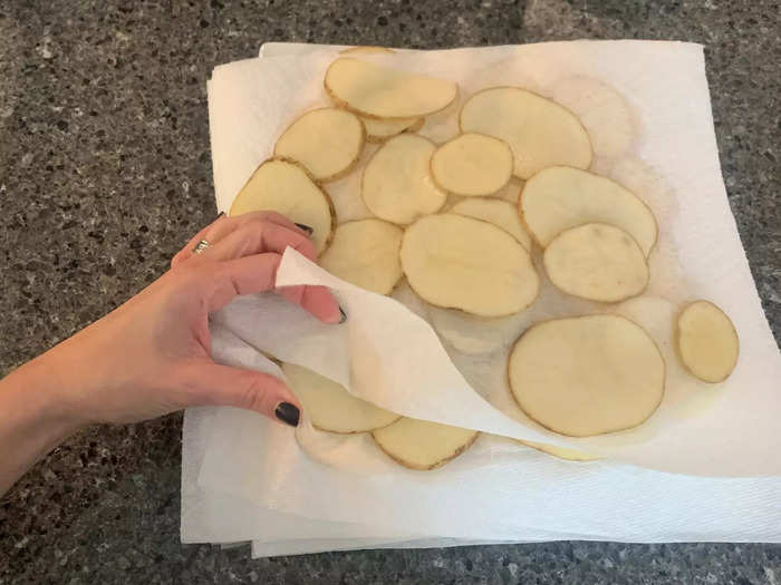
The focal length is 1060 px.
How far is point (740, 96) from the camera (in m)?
0.637
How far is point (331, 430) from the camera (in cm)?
52.7
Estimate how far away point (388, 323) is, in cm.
51.1
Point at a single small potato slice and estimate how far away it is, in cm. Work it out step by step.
Position in the image: (587, 374)
Edges: (508, 371), (664, 377)
Span in pixels = √((664 - 508)² + (377 - 371)²) = 156 px
Actual span ≈ 7.8 cm
Depth = focal length × actual span / span in pixels = 1060 × 7.8 / 156 = 53.0 cm
